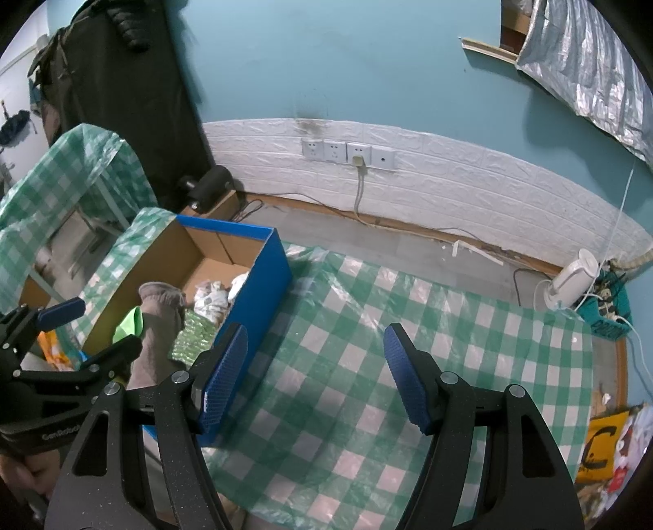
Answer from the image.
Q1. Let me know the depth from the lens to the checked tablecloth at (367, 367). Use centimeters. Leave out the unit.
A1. 31.9

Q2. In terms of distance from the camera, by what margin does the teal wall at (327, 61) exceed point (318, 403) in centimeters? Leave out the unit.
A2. 27.5

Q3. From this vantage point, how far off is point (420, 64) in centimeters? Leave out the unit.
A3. 47.0

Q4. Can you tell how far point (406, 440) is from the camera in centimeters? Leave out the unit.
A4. 25.2

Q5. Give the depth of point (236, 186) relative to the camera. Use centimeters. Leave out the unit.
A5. 116.3

